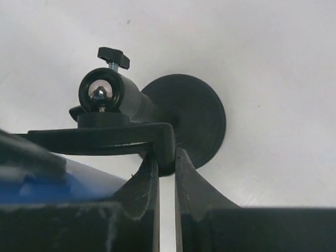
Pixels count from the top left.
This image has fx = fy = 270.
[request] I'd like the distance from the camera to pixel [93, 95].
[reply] 13.5 cm
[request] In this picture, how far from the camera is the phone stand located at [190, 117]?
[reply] 30.2 cm
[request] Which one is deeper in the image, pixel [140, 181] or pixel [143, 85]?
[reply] Pixel [143, 85]
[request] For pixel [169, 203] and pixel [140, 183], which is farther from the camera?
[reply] Pixel [169, 203]
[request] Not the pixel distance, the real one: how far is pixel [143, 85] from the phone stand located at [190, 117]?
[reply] 7.4 cm
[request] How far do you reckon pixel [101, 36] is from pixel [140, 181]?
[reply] 29.8 cm
